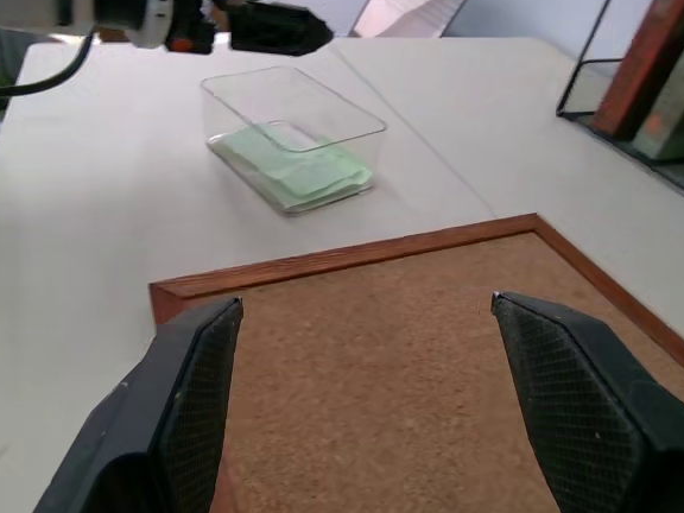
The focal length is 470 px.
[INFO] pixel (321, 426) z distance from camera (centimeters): 20.9
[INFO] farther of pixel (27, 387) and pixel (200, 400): pixel (27, 387)
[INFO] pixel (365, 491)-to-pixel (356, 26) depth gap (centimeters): 88.8
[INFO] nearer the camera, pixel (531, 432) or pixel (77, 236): pixel (531, 432)
